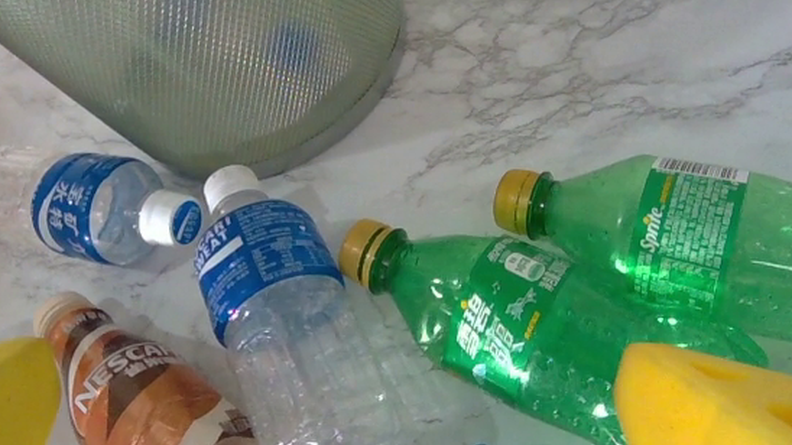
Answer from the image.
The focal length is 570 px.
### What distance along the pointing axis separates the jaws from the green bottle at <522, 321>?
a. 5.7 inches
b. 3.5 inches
b

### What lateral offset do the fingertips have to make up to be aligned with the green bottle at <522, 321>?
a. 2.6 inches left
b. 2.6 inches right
b

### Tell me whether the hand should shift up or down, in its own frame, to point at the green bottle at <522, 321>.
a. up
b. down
b

